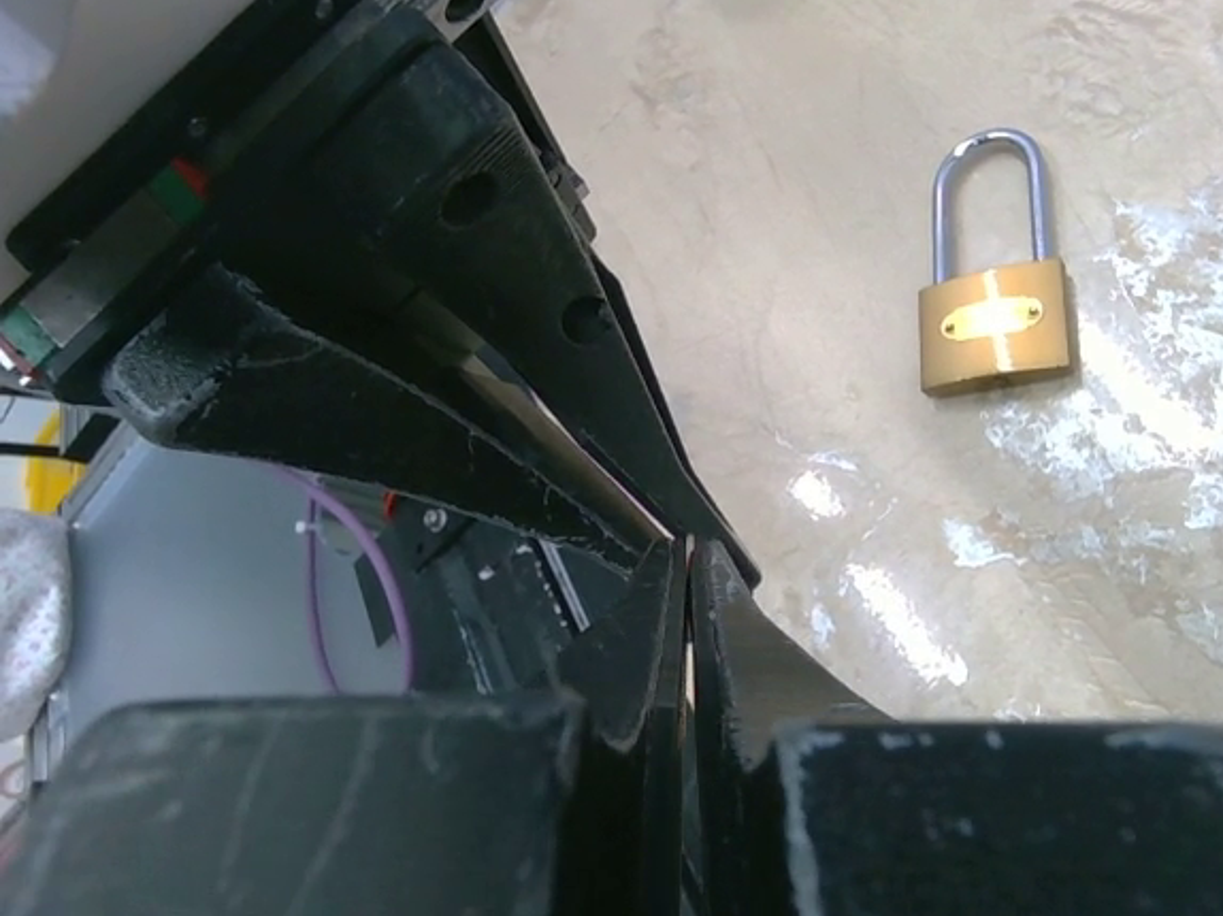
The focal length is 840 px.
> Can I get the width of the brass padlock? Answer in m. Digits only.
0.050
